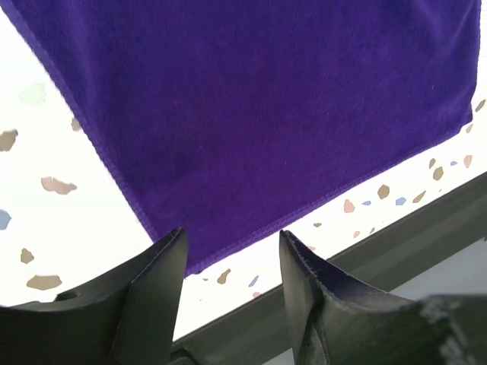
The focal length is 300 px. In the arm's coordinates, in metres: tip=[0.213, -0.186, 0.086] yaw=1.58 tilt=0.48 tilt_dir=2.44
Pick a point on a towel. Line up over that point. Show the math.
Towel: pixel (232, 114)
Going straight down, the gripper lands at: (202, 173)
Offset right in the picture ~ 0.022 m
Offset up in the picture ~ 0.040 m
Picture right, in the arm's axes = (cos(yaw), sin(yaw)) = (cos(1.58), sin(1.58)) = (-0.009, 1.000)
Picture up, in the arm's axes = (-sin(yaw), cos(yaw)) = (-1.000, -0.009)
Move = offset right * picture right + offset up * picture up = 0.022 * (-0.009, 1.000) + 0.040 * (-1.000, -0.009) = (-0.040, 0.022) m
New position = tip + move = (0.213, -0.186) + (-0.040, 0.022) = (0.173, -0.164) m
Distance to move = sqrt((-0.040)**2 + 0.022**2) = 0.046 m
Already lined up (within 0.02 m)? 0.046 >= 0.02, so no
